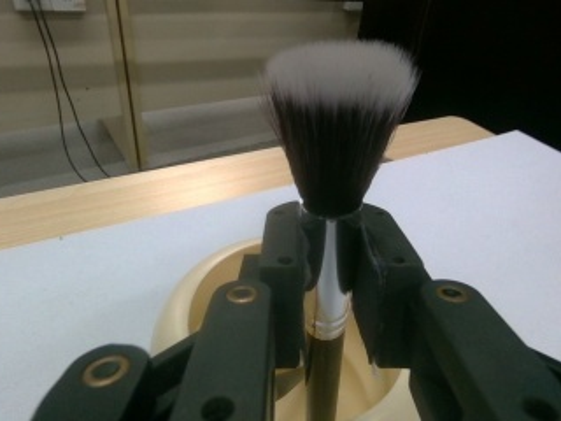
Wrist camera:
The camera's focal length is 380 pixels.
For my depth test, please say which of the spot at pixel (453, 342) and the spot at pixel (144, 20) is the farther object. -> spot at pixel (144, 20)
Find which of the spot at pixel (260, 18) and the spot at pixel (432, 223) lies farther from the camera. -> spot at pixel (260, 18)
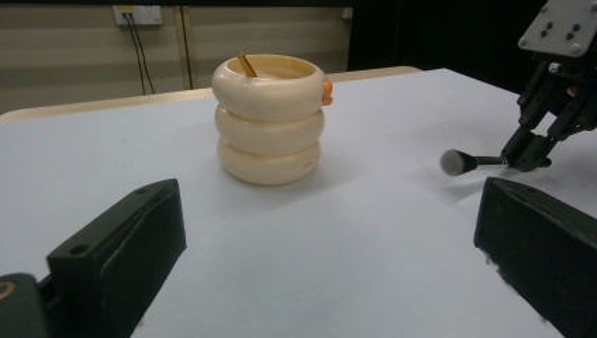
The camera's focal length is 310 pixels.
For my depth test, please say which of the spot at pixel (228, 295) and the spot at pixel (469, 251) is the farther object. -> spot at pixel (469, 251)
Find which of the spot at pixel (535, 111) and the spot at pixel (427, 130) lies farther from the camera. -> spot at pixel (427, 130)
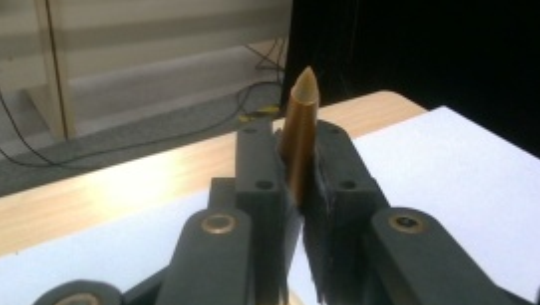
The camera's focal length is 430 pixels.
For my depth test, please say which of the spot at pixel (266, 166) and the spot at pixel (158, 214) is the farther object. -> spot at pixel (158, 214)
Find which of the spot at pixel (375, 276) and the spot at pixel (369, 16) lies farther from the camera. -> spot at pixel (369, 16)
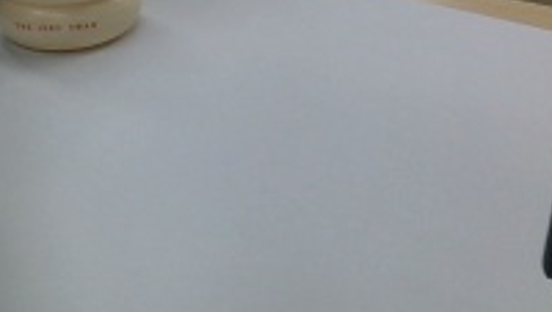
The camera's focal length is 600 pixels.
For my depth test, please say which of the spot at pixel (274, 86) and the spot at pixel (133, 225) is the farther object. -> spot at pixel (274, 86)
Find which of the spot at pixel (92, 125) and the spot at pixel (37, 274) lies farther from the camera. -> spot at pixel (92, 125)
